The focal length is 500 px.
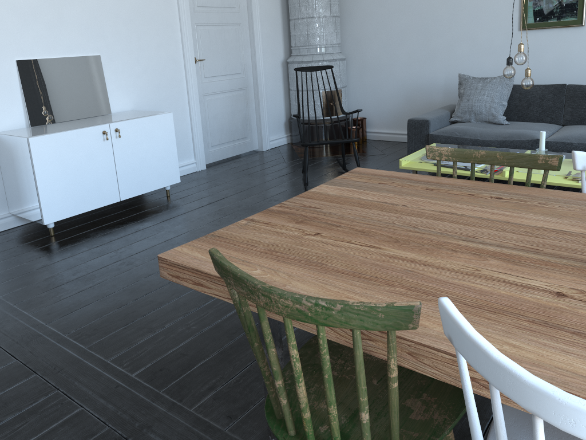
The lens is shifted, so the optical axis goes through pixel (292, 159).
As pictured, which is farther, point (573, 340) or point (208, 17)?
point (208, 17)

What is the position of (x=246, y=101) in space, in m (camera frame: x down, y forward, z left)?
(-0.67, 5.84, 0.54)

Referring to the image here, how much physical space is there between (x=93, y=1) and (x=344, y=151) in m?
2.53

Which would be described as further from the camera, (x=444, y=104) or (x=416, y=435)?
(x=444, y=104)

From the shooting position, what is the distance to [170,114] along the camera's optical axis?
4244 millimetres

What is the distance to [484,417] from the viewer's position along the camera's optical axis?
1.65 meters

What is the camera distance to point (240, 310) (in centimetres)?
106

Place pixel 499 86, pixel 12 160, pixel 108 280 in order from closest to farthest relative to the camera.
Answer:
pixel 108 280, pixel 12 160, pixel 499 86

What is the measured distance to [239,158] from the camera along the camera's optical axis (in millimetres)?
5702

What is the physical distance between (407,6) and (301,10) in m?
1.20

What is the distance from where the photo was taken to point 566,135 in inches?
158

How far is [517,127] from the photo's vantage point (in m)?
4.45

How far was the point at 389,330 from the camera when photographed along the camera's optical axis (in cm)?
81

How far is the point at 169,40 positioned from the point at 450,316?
4.56m

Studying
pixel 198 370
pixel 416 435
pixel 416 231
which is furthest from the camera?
pixel 198 370

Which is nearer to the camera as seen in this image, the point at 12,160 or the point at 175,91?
the point at 12,160

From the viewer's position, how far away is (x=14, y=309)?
2577 mm

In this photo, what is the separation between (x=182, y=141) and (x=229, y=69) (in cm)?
104

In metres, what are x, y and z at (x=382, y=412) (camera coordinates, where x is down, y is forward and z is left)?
(0.55, 1.09, -0.19)

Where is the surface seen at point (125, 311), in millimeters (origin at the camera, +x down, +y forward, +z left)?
(747, 2487, 826)

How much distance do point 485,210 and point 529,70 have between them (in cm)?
197

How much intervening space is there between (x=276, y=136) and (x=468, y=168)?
327cm

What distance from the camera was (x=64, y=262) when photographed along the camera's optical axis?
10.3 feet
